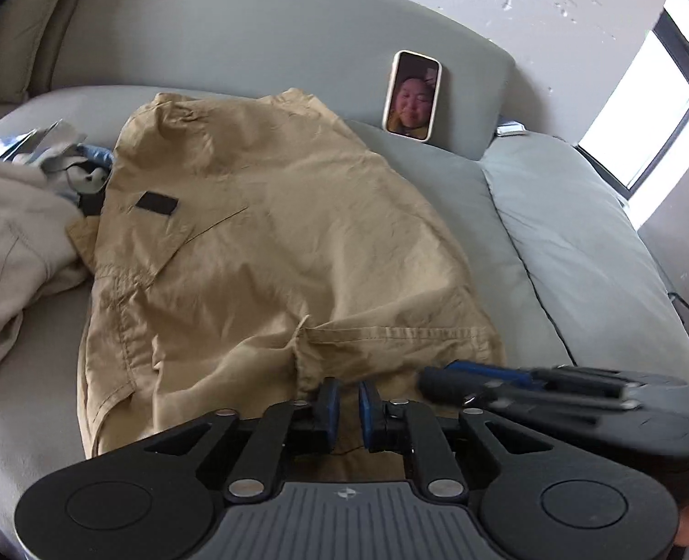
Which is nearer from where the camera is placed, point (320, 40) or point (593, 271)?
point (593, 271)

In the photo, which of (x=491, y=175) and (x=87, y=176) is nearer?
(x=87, y=176)

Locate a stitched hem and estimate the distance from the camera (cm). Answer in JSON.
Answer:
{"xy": [390, 334], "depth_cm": 17.3}

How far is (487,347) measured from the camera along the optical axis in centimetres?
19.0

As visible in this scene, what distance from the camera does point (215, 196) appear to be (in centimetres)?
23.8

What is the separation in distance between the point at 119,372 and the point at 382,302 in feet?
0.473

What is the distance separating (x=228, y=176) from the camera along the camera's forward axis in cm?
26.8

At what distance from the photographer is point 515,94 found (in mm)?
615

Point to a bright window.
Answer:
[642, 110]

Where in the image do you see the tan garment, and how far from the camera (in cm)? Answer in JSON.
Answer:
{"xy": [262, 242], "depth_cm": 21.6}

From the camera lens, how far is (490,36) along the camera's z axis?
0.526m

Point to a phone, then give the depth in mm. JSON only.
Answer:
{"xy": [413, 96], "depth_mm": 494}

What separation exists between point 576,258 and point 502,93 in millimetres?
361

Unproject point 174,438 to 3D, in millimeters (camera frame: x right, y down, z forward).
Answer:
(-44, 40, 73)

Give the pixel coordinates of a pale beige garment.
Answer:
[10, 242]

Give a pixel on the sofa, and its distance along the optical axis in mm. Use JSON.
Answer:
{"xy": [436, 178], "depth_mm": 435}

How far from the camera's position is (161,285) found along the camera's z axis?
150 mm

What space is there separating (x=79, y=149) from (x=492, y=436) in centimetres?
35.0

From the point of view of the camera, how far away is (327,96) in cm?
50.3

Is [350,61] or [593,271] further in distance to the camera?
[350,61]

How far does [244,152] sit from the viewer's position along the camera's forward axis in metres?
0.307

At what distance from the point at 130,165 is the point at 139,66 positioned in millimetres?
404

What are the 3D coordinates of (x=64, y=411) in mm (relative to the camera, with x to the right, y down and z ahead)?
(-127, 55, 105)
